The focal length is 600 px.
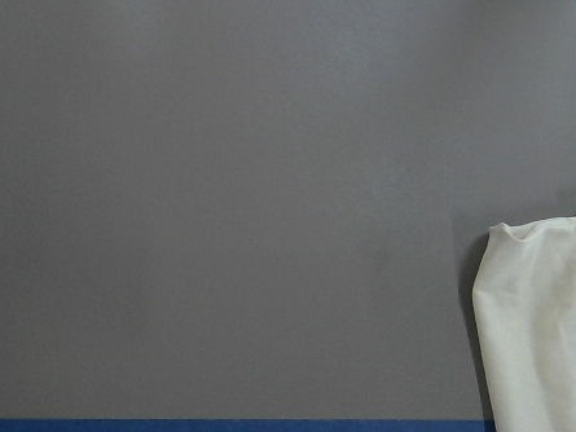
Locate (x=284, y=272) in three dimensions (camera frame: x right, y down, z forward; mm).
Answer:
(-2, 29, 307)

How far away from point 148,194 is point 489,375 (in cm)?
20.2

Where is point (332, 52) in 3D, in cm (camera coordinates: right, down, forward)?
(2.7, -9.9, 36.1)

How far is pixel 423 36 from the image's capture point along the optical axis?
1.267 feet

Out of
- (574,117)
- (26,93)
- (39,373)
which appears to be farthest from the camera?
(574,117)

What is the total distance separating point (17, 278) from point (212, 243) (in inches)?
3.55

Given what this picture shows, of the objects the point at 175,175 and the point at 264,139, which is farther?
the point at 264,139

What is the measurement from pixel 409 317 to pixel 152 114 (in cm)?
17.3

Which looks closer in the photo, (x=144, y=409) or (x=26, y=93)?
(x=144, y=409)

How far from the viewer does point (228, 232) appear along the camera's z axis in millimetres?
306

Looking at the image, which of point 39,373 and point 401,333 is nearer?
point 39,373

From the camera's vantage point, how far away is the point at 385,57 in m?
0.372

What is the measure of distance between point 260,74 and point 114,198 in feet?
0.363

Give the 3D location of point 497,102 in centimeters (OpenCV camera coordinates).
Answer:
(13.5, -7.3, 38.5)

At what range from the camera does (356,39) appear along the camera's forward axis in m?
0.370

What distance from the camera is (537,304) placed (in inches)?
13.52

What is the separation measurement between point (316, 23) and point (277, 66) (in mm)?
42

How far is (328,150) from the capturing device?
338 millimetres

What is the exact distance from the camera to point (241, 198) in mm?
314

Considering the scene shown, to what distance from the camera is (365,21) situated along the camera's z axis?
1.236 feet

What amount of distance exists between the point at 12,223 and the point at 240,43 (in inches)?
6.22

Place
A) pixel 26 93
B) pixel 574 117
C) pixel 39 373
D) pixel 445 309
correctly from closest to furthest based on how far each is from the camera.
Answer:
pixel 39 373 < pixel 26 93 < pixel 445 309 < pixel 574 117

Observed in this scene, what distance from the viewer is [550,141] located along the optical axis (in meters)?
0.387
